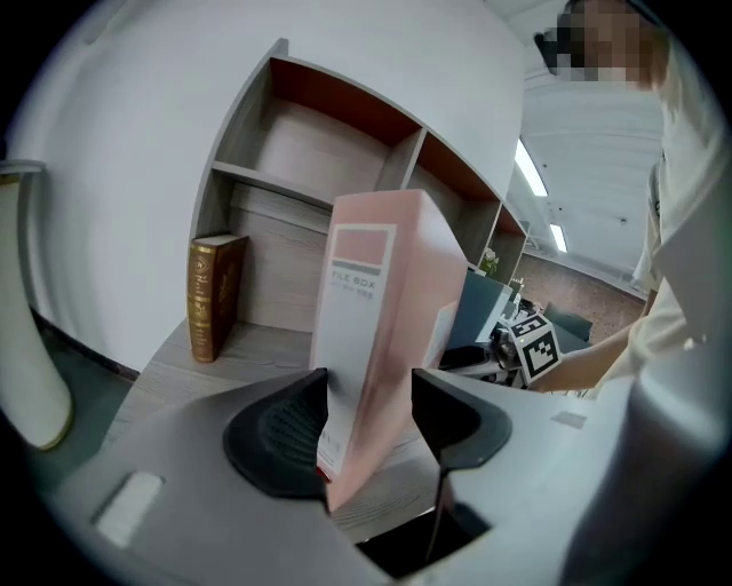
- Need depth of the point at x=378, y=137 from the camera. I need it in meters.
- ~0.335 meters
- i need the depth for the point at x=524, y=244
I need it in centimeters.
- ~50.7 centimeters
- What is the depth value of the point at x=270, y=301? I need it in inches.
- ~15.8 inches
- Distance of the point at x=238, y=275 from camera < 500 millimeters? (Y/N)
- Y
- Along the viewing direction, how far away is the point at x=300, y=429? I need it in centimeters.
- ~6.0 centimeters
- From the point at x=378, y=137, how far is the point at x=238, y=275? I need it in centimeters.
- ~45.1 centimeters
